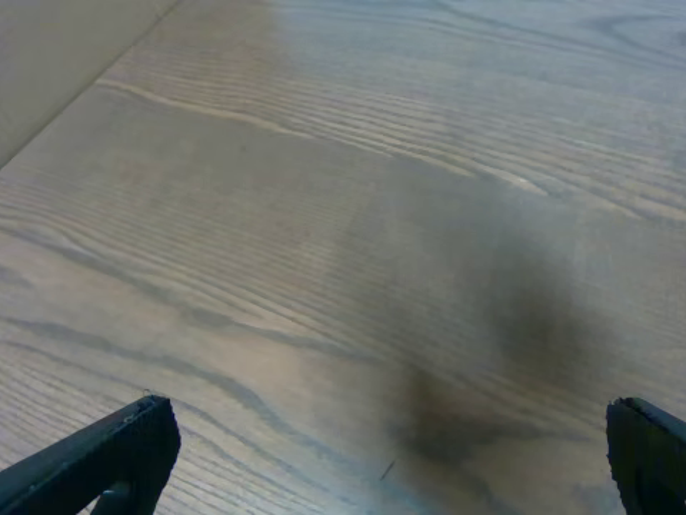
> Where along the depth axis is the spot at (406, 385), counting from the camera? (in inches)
12.2 in.
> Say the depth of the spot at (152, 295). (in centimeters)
38.4 cm.
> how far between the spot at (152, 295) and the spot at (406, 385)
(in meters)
0.215 m.
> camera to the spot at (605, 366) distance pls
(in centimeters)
29.2 cm.
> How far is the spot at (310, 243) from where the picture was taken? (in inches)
15.1 in.
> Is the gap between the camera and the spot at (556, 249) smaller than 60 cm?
Yes.
